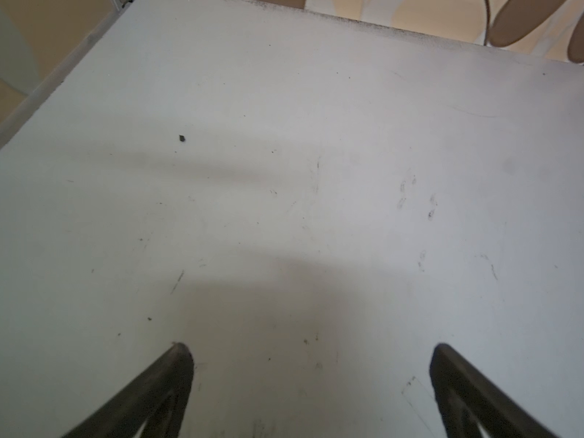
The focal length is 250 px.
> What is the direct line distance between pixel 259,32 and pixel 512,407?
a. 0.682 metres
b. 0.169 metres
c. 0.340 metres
c.
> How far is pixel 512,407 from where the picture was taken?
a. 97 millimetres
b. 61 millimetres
b.
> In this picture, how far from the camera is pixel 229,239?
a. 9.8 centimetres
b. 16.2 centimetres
b.
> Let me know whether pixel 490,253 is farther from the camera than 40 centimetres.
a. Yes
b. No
b.
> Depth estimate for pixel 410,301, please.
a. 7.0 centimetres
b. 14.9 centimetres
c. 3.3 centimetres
b.
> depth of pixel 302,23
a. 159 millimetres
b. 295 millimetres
b.
